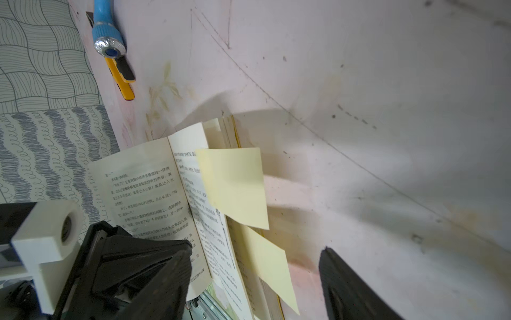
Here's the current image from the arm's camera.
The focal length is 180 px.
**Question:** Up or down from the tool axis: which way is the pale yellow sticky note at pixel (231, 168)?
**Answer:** up

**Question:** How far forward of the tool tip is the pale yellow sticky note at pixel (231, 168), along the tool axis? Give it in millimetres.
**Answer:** 50

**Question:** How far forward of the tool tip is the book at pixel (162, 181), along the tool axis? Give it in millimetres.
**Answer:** 134

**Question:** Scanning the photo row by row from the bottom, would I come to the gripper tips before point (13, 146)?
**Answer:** Yes.

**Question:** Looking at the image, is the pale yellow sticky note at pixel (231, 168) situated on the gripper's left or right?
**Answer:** left

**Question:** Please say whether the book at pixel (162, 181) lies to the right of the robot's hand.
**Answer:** No.

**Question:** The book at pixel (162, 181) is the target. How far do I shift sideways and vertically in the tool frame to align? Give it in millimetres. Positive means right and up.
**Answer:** (-121, -44)

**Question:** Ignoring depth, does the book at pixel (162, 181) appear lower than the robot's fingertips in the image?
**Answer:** No.

